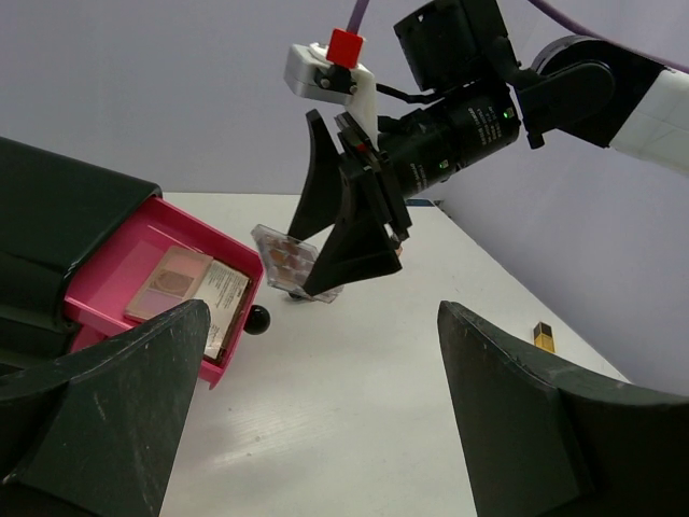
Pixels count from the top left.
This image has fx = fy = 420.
Pixel column 363, row 481 appears at a camera distance of 44.5 cm.
In this image, the depth of pixel column 185, row 337 is roughly 13.0 cm.
Pixel column 457, row 333 appears at a camera distance of 12.7 cm.
Ranking pixel column 512, row 422 and pixel column 292, row 55 by depth, the farther comes out as pixel column 292, row 55.
Taking depth into account, pixel column 457, row 333 and pixel column 363, row 70 are 19.7 cm apart.
